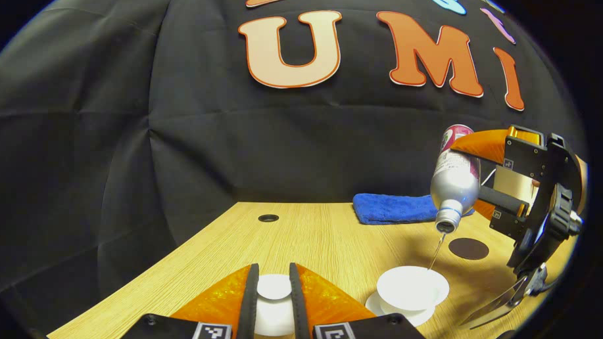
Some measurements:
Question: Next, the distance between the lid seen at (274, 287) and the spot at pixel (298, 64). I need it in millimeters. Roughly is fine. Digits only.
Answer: 628

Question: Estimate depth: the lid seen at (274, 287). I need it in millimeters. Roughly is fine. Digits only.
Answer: 107

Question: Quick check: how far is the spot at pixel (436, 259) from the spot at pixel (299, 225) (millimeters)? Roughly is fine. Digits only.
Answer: 344

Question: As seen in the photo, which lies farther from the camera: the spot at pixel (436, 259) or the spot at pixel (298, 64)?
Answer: spot at pixel (298, 64)

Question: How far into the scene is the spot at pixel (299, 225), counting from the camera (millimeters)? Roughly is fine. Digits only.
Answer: 518

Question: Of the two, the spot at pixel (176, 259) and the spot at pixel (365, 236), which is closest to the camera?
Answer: spot at pixel (176, 259)

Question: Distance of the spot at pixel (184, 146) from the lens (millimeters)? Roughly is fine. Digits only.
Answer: 593

